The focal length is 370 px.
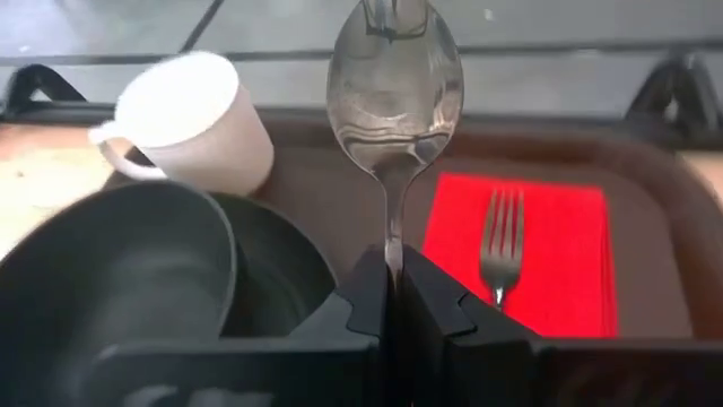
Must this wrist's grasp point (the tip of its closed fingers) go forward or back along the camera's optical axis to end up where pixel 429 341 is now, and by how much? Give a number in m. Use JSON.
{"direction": "back", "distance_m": 0.038}

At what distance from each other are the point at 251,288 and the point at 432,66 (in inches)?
7.95

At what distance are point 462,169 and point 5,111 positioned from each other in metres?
0.500

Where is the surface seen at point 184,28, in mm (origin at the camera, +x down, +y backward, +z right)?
(-1051, -2184, -1067)

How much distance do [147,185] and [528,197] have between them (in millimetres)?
250

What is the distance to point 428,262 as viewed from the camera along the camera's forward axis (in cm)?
8.9

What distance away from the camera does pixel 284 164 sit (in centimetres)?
32.0

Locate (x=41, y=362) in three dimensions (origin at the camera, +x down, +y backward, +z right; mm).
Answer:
(91, -205, -182)

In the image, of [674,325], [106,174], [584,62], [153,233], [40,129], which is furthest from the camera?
[584,62]

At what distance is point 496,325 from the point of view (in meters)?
0.061

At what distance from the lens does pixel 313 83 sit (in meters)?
1.694

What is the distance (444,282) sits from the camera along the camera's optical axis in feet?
0.258

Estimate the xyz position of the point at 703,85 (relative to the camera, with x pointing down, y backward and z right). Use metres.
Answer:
(-0.084, -0.257, 0.243)

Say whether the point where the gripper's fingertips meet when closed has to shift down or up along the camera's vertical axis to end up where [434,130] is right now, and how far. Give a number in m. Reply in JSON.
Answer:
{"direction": "up", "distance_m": 0.040}

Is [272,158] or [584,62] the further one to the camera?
[584,62]

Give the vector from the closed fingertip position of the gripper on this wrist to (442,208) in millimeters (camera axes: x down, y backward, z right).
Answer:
(-14, -158, 49)

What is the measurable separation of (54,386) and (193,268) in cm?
9.3

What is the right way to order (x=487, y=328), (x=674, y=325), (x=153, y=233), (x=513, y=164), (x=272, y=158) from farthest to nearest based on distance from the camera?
(x=272, y=158) → (x=513, y=164) → (x=153, y=233) → (x=674, y=325) → (x=487, y=328)

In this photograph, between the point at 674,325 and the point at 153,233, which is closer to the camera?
the point at 674,325

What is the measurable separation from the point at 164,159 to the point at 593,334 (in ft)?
0.932

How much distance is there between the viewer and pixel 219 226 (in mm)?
209

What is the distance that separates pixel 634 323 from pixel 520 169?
123 millimetres

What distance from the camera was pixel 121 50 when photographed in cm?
216.9

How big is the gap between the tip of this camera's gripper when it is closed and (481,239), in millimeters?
157

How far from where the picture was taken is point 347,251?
0.267 m

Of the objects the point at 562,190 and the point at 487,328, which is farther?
the point at 562,190

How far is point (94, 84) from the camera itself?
202.0cm
